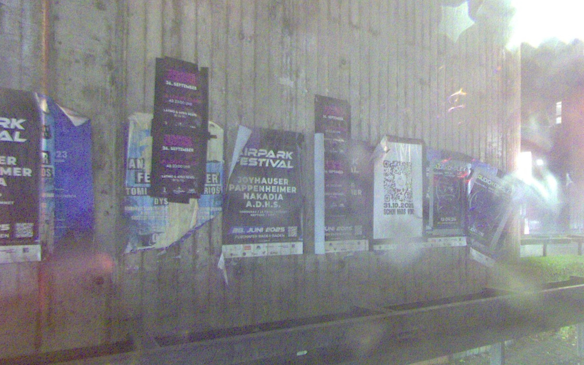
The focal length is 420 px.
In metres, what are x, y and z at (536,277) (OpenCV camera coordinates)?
(4.68, 1.75, 7.71)

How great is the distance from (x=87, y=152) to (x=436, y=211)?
2789 mm

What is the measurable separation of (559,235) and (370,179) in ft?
38.1

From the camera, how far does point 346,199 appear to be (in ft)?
10.5

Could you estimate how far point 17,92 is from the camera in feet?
7.30

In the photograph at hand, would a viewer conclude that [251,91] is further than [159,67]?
Yes

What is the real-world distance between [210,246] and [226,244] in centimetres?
11

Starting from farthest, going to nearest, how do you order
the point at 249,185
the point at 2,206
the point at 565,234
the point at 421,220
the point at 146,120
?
1. the point at 565,234
2. the point at 421,220
3. the point at 249,185
4. the point at 146,120
5. the point at 2,206

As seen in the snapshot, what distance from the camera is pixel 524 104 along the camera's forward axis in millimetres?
4212

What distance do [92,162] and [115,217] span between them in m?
0.32

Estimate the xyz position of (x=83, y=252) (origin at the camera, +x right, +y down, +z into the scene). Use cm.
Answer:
(-114, 37, 234)

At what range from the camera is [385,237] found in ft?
11.0

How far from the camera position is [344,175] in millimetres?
3217

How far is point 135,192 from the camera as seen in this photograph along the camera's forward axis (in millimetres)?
2478

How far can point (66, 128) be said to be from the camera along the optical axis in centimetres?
239

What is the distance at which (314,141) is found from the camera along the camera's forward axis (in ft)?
10.0

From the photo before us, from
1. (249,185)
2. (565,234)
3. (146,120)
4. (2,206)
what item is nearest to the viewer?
(2,206)

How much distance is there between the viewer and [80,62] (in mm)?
2410

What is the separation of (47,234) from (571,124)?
164 ft

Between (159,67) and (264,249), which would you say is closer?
(159,67)

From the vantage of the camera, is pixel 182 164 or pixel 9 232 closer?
pixel 9 232

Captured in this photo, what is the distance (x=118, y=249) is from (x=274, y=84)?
4.74 ft

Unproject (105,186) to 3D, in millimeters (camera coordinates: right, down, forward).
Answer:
(-1052, 27, 2427)
